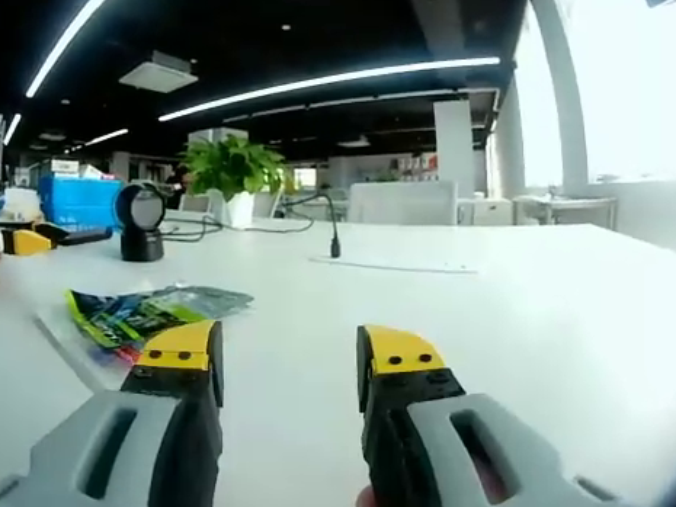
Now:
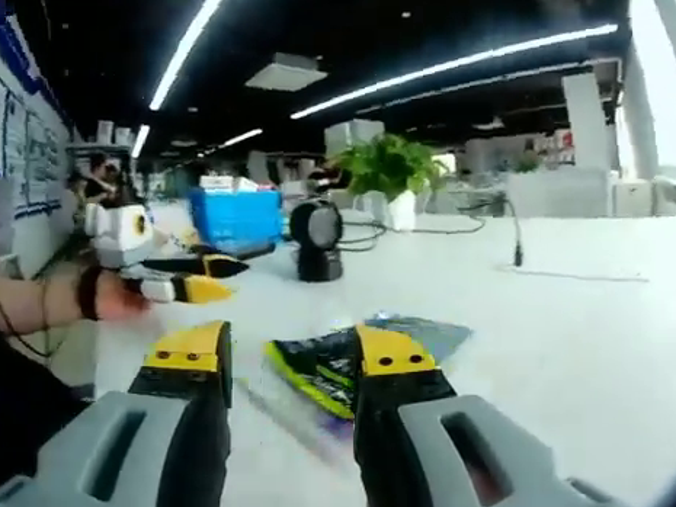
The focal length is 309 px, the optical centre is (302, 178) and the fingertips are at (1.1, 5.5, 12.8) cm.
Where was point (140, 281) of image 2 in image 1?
out of view
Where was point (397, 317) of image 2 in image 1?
[191, 287]
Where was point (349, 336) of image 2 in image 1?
[142, 297]
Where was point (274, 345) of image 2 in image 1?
[71, 295]
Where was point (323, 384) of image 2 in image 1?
[102, 324]
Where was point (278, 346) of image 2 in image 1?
[75, 296]
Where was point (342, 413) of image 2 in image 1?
[107, 344]
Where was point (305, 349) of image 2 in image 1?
[100, 302]
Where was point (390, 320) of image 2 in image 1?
[183, 288]
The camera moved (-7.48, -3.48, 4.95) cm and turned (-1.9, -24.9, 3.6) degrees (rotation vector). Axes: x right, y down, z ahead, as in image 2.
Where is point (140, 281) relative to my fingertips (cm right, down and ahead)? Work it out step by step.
Match in image 1: out of view, so can't triangulate
Depth by eye ≈ 27.4 cm
Right of the camera ≈ -16.7 cm
Down from the camera ≈ 10.6 cm
Offset = (right, down, depth) - fingertips = (-16.7, 10.6, 27.4) - (1.1, 5.5, 12.8) = (-17.8, 5.1, 14.6) cm
Between the fingers? no
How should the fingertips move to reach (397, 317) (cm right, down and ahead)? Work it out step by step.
Match in image 1: (191, 287)
Lens distortion: too large to triangulate
Depth by eye ≈ 32.1 cm
Right of the camera ≈ 11.1 cm
Down from the camera ≈ 16.2 cm
Offset = (right, down, depth) - fingertips = (11.1, 16.2, 32.1) - (1.1, 5.5, 12.8) = (10.0, 10.7, 19.3) cm
Between the fingers? no
